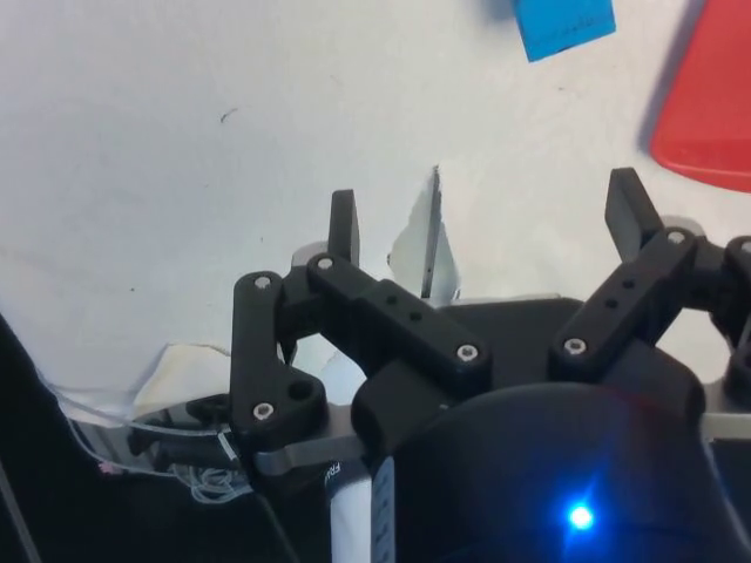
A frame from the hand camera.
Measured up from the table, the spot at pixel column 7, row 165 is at zero centimetres.
